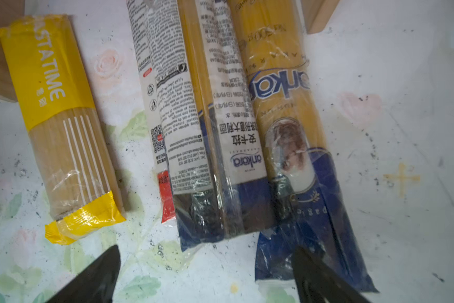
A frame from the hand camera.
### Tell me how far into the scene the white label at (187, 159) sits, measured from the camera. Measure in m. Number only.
0.129

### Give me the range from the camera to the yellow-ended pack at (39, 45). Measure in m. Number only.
0.208

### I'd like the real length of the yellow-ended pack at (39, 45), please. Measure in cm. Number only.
25.7

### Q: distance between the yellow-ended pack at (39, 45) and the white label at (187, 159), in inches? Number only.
9.3

